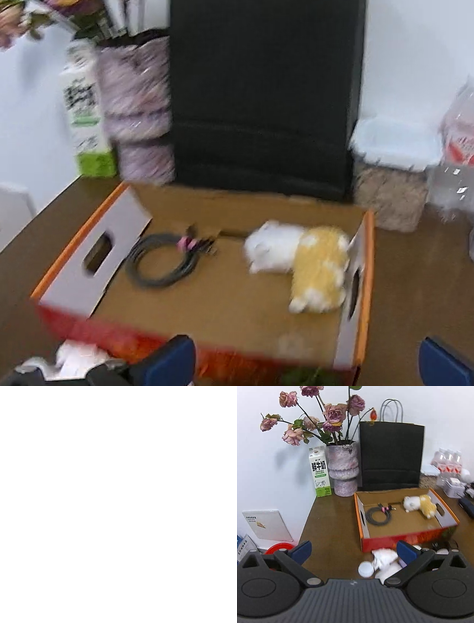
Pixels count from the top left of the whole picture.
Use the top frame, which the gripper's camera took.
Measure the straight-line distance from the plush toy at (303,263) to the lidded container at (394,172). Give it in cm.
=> Approximately 17.1 centimeters.
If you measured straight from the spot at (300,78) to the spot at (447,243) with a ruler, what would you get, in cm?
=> My estimate is 29.4 centimeters.
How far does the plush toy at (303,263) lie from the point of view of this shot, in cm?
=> 42.8 centimeters.
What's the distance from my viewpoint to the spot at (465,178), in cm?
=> About 49.9 centimeters from the camera.
